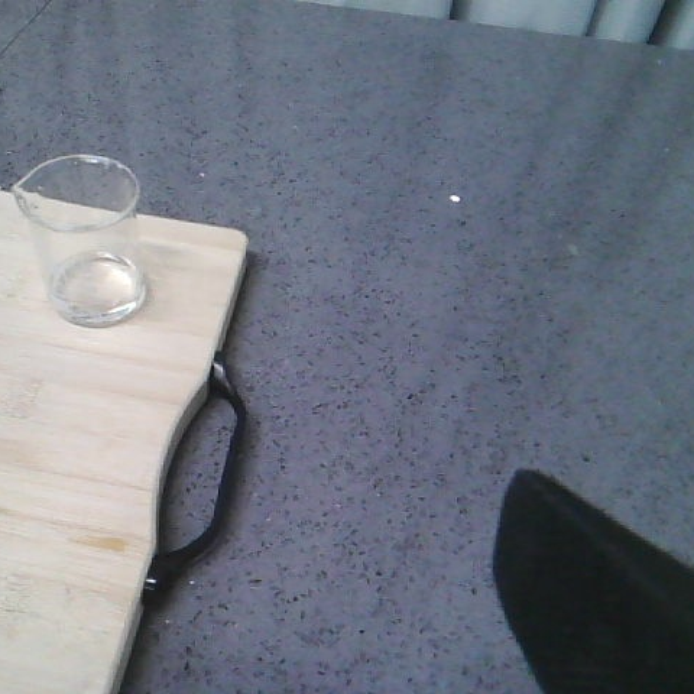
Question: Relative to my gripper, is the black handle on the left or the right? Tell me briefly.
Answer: Left, as far as I can tell.

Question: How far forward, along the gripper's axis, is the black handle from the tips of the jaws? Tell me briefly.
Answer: Still 4.2 inches.

